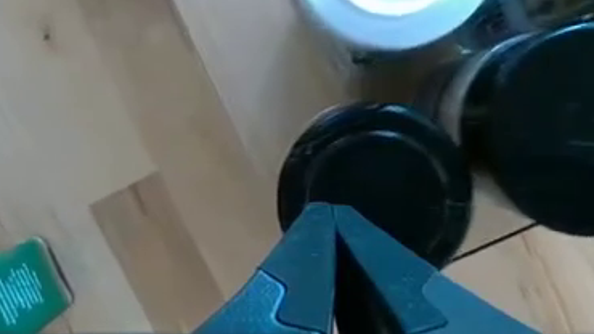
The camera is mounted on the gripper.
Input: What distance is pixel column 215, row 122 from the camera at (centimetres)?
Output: Roughly 26.6 centimetres.
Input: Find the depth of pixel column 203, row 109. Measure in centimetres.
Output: It's about 26.5 centimetres away.
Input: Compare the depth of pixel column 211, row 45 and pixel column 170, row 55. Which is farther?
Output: Pixel column 170, row 55 is the more distant one.
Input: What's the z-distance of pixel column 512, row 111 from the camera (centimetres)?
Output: It's about 10.8 centimetres away.
